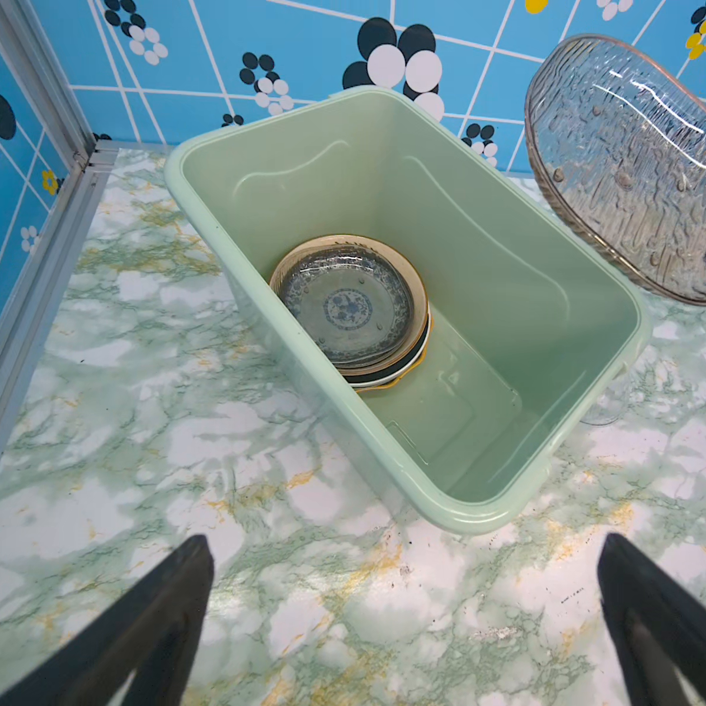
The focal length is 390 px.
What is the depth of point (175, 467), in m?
0.38
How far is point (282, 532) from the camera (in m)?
0.36
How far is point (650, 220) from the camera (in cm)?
20.4
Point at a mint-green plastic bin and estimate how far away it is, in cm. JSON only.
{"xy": [349, 165], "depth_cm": 45.3}
